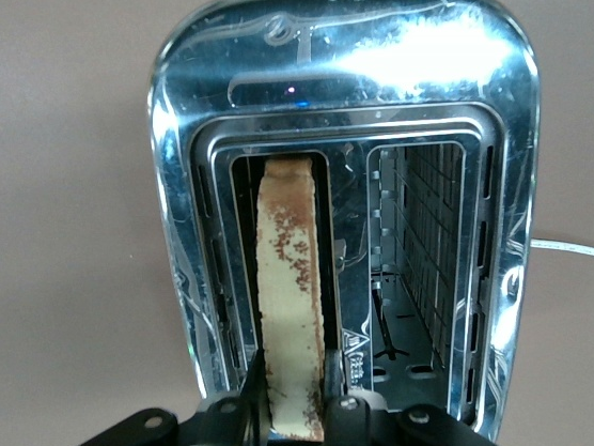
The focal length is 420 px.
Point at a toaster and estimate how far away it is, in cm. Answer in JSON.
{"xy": [399, 81], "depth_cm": 14.6}
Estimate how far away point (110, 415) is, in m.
0.431
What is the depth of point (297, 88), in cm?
14.7
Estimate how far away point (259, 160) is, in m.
0.163
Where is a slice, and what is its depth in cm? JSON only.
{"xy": [286, 210], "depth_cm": 13.3}
